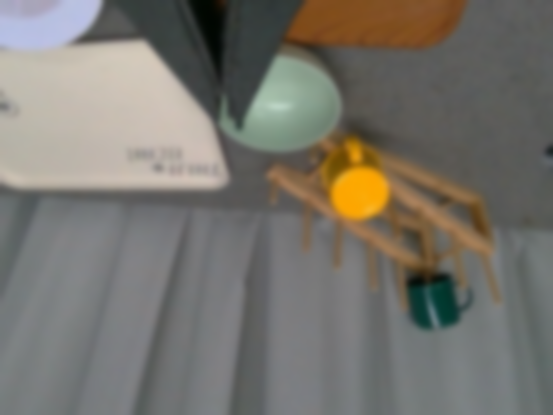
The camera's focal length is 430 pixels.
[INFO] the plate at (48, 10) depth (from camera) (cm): 39.4
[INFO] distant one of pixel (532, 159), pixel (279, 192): pixel (279, 192)
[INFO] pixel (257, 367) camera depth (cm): 62.9
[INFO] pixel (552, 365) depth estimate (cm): 63.8
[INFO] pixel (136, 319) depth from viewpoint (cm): 63.2
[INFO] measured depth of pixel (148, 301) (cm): 64.5
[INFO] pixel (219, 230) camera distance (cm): 72.6
